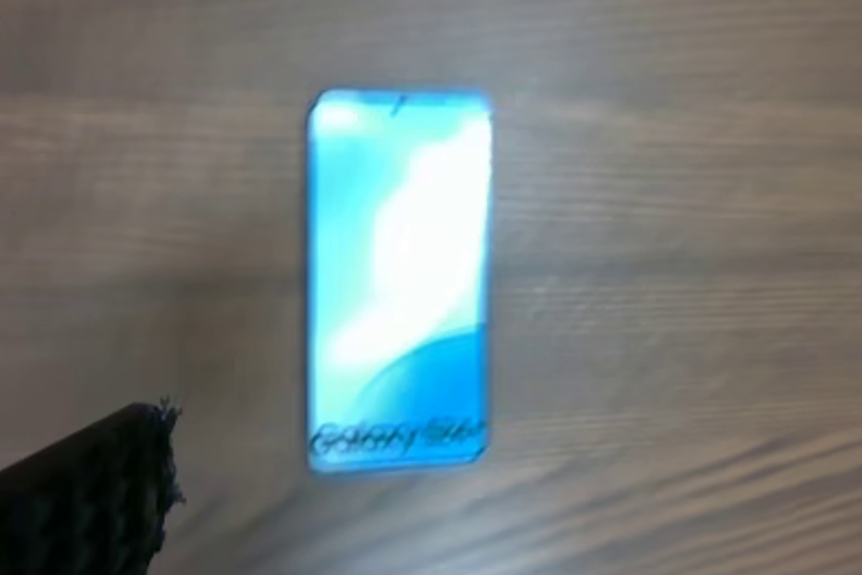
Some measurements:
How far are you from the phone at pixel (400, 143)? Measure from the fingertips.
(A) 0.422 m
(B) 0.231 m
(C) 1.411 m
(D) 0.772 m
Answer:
B
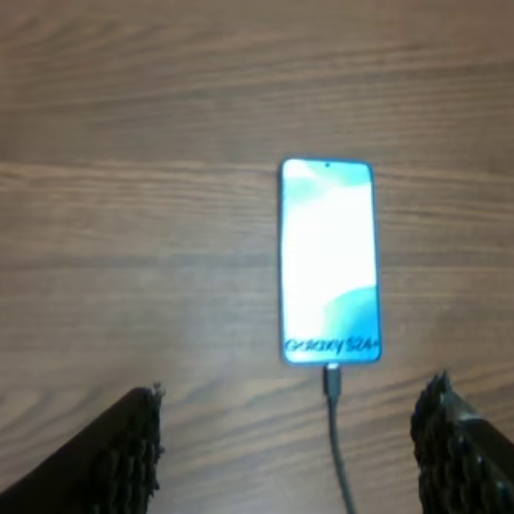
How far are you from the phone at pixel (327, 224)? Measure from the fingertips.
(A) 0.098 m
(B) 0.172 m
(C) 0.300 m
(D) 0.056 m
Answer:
C
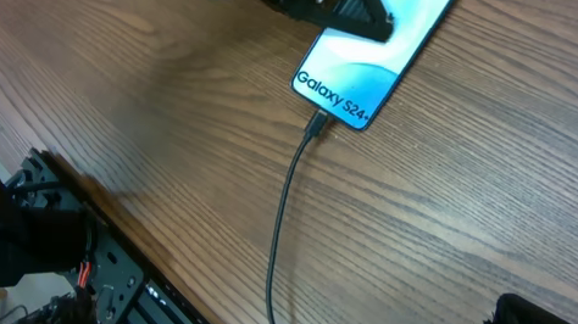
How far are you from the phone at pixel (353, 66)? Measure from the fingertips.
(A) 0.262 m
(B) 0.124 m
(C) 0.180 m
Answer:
A
